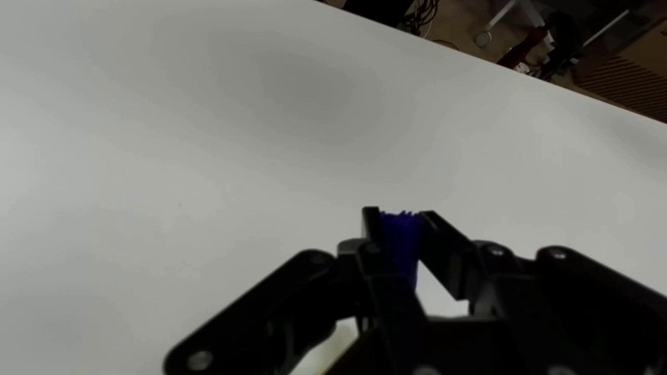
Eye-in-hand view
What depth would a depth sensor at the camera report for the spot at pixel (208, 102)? 31.3 cm
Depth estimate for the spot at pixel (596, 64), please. 186.5 cm
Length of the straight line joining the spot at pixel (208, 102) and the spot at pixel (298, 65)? 9.8 cm
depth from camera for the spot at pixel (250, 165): 30.5 cm
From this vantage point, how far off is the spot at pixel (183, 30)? 33.3 cm
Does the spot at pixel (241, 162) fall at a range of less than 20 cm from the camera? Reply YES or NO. NO
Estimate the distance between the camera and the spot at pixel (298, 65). 36.5 cm
